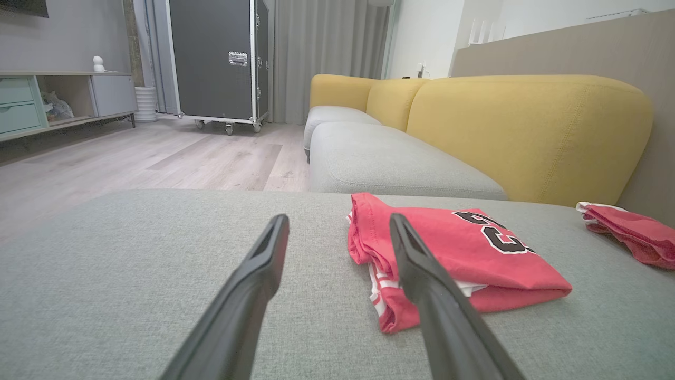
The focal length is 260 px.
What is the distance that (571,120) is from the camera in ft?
2.110

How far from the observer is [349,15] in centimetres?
318.3

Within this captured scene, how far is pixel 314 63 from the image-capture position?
3345mm

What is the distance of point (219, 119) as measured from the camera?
244.8 centimetres

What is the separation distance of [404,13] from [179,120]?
2.823m

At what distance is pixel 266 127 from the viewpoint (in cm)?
309.1

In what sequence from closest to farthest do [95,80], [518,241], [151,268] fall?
[151,268] < [518,241] < [95,80]

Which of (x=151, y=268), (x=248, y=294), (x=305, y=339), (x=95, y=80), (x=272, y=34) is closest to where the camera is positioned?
(x=248, y=294)

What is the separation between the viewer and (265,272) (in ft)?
0.251

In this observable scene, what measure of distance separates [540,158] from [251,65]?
7.702ft

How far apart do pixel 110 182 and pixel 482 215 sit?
165.4 centimetres

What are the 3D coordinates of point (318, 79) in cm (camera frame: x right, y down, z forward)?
(-19.8, -127.0, 268.4)

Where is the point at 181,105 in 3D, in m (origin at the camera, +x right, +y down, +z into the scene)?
(-1.454, -0.895, 2.363)

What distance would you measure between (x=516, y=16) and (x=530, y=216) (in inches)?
68.85

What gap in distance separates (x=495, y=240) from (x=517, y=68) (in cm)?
130.6

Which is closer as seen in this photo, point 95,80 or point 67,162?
point 67,162

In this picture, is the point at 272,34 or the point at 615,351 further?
the point at 272,34

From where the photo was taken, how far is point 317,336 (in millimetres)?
202

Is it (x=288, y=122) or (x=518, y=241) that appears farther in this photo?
(x=288, y=122)

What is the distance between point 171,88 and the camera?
3086mm

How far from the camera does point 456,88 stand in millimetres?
1178

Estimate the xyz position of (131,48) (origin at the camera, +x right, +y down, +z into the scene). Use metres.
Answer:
(-2.116, -1.566, 2.535)

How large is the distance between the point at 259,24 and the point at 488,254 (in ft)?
9.397
